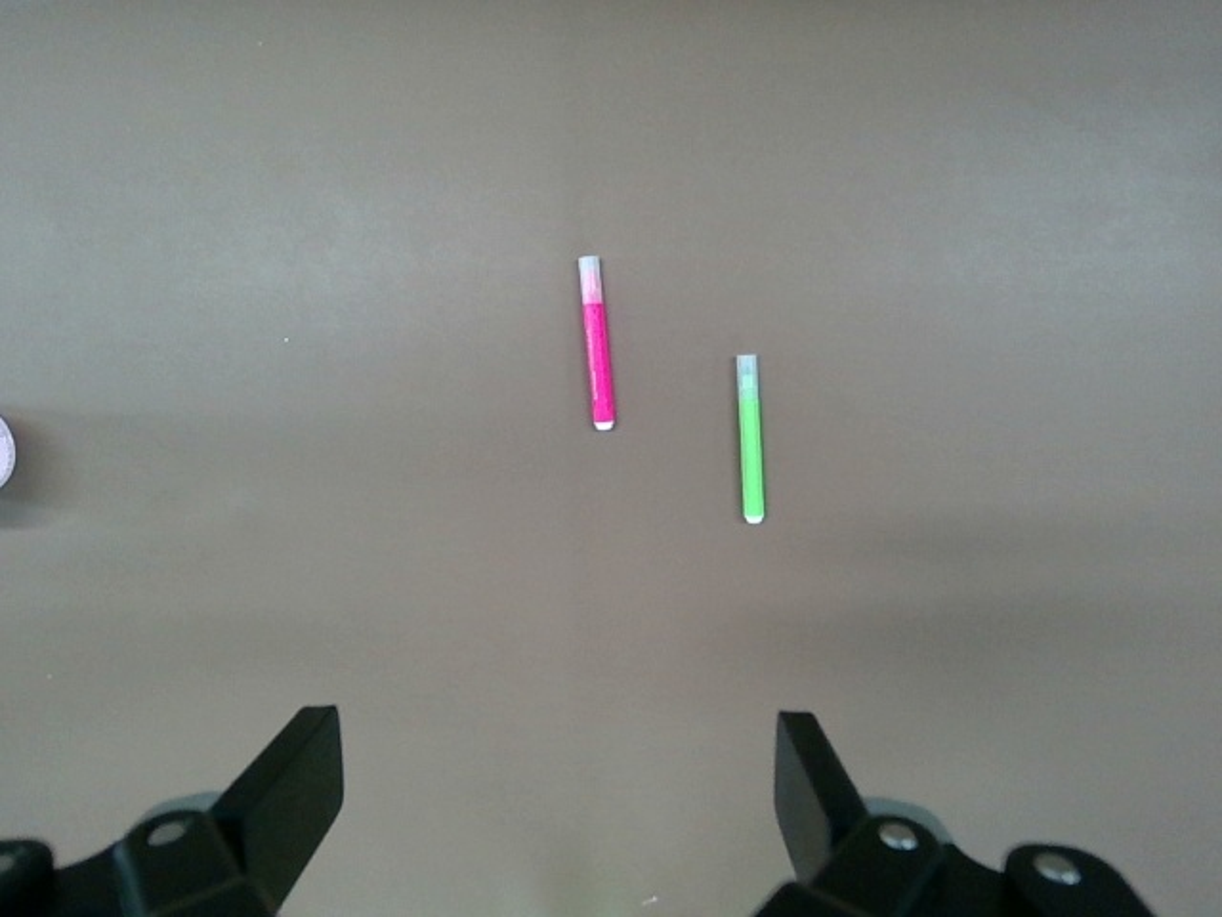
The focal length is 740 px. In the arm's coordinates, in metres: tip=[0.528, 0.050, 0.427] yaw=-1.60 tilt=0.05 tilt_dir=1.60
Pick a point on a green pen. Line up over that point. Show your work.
Green pen: at (749, 367)
Where the gripper would land: (623, 471)
Offset right in the picture ≈ 0.098 m
Offset up in the picture ≈ 0.082 m
Picture right, in the arm's axes = (cos(yaw), sin(yaw)) = (cos(-1.60), sin(-1.60)) = (-0.029, -1.000)
Picture up, in the arm's axes = (-sin(yaw), cos(yaw)) = (1.000, -0.029)
Move = offset right * picture right + offset up * picture up = 0.098 * (-0.029, -1.000) + 0.082 * (1.000, -0.029) = (0.079, -0.100) m
New position = tip + move = (0.528, 0.050) + (0.079, -0.100) = (0.607, -0.050) m
Length of the move = sqrt(0.079^2 + (-0.100)^2) = 0.127 m
Lined up before the move (within 0.02 m)? 0.127 >= 0.02, so no
